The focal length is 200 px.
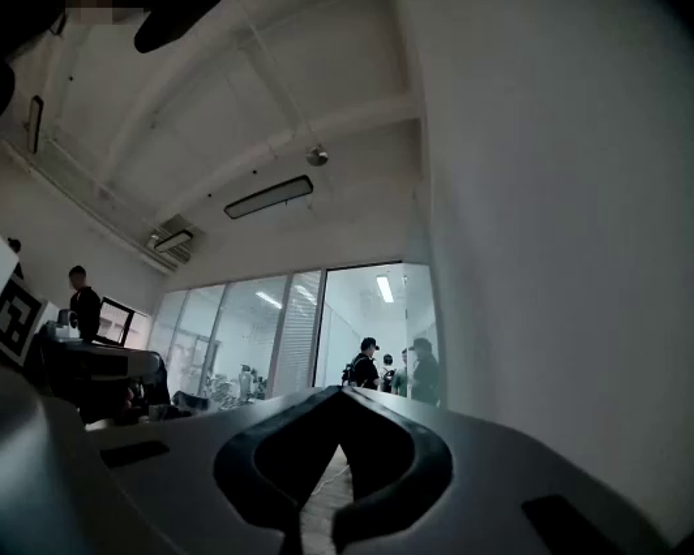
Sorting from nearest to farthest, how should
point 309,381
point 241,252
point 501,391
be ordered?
1. point 501,391
2. point 309,381
3. point 241,252

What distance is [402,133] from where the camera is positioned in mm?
2141

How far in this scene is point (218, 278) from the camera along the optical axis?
114.69 inches

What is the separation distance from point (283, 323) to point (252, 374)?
2.250 ft

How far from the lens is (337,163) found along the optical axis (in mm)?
2559

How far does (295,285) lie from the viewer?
7.566 ft

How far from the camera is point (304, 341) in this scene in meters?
1.92

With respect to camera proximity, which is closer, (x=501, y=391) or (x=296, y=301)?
(x=501, y=391)

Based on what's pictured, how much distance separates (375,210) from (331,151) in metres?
0.99

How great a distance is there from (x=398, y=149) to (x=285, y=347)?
280.5 cm

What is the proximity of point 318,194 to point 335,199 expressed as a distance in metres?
0.37

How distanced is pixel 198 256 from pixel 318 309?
328.1cm

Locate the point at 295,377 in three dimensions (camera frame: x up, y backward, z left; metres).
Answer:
(-0.976, -1.759, 0.507)

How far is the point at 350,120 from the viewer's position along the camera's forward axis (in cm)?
183.2

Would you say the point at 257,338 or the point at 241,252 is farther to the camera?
the point at 241,252

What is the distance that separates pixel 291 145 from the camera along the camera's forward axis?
2.09 m

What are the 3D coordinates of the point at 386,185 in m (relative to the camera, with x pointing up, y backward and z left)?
(1.309, -2.653, -0.562)

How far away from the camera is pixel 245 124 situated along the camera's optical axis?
1.95 m

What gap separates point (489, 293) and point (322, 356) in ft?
9.33

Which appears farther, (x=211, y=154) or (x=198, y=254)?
(x=198, y=254)

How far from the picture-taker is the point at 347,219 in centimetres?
253.6

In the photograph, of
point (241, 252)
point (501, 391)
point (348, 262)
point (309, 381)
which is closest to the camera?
point (501, 391)

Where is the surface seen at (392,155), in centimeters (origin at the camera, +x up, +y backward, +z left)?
(165.0, -242.1, -60.4)
